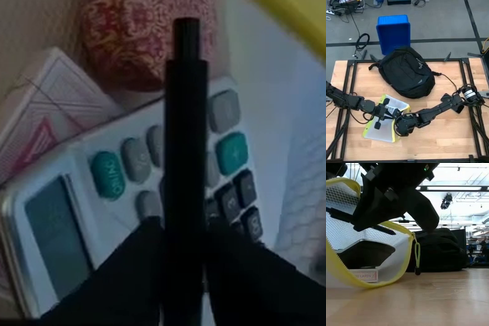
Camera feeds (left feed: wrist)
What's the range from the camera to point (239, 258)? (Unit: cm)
7.8 centimetres

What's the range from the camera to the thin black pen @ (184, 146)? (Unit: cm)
9.2 centimetres

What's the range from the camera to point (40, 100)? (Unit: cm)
15.6 centimetres

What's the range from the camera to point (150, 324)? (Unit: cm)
6.4 centimetres

